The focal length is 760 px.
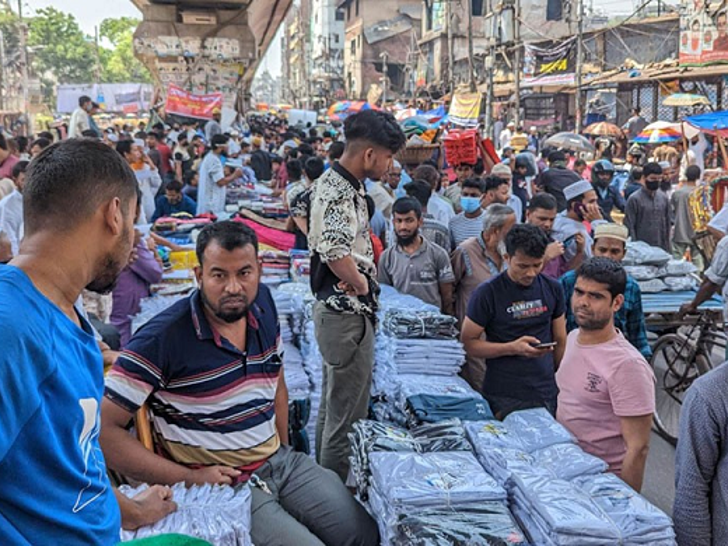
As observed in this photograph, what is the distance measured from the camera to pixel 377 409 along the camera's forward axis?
4.23 m

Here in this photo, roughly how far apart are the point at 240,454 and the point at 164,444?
0.96 feet

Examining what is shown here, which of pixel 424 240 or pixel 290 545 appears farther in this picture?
pixel 424 240

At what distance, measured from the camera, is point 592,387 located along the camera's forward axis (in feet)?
11.2

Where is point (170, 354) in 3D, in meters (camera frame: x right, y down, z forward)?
(-0.74, 0.31, 2.89)

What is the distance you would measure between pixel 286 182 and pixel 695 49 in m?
13.3

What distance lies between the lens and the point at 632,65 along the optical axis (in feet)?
77.7

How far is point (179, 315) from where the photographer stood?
3003mm

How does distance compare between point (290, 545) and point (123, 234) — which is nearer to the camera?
point (123, 234)

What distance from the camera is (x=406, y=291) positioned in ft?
18.5

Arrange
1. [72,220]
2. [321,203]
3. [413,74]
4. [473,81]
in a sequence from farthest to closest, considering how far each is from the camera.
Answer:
[413,74] > [473,81] > [321,203] > [72,220]

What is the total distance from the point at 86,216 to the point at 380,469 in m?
1.59

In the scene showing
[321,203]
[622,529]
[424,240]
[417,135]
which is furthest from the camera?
[417,135]

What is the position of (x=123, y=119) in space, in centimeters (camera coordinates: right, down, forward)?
(-1278, -816, 4053)

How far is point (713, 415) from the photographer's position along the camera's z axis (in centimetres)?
272

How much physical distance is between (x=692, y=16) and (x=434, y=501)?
807 inches

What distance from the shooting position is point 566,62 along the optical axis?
27.5m

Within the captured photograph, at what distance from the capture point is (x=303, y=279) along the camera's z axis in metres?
6.18

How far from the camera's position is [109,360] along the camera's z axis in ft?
12.7

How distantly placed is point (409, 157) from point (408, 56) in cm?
4883

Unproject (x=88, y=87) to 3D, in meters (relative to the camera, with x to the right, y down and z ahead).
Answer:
(-17.49, -11.80, 48.46)

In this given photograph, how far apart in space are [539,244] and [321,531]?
2053 mm

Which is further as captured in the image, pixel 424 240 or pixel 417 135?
pixel 417 135
